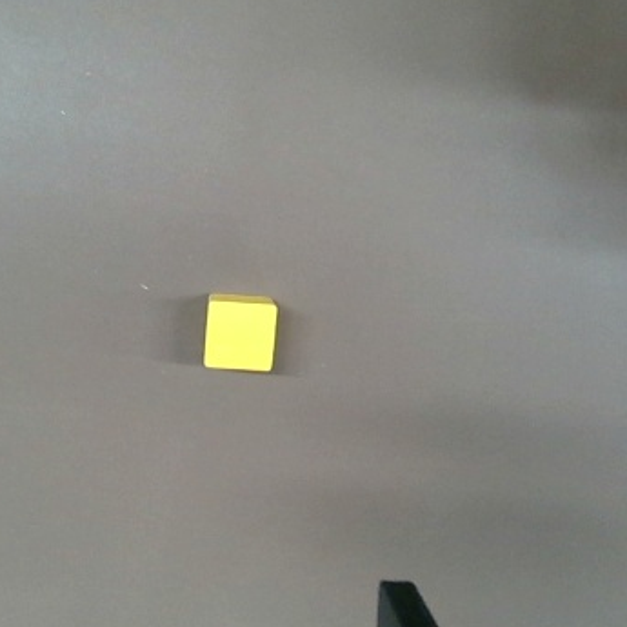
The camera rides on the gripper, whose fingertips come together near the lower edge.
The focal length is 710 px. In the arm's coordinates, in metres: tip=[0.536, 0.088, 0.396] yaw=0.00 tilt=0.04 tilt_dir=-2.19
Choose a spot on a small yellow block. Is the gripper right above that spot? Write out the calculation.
Small yellow block: pixel (242, 322)
Where the gripper would land: (216, 353)
Error right in the image ≈ 0.018 m
Error up in the image ≈ 0.022 m
Image right, in the arm's axes = (cos(yaw), sin(yaw)) = (cos(0.00), sin(0.00)) = (1.000, 0.000)
Image up, in the arm's axes = (-sin(yaw), cos(yaw)) = (0.000, 1.000)
Move = error right × image right + error up × image up = 0.018 × (1.000, 0.000) + 0.022 × (0.000, 1.000) = (0.018, 0.022) m
Target = tip + move = (0.536, 0.088) + (0.018, 0.022) = (0.554, 0.110) m
Length of the move = √(0.018² + 0.022²) = 0.028 m
Lined up (within 0.02 m)? 0.028 ≥ 0.02, so no
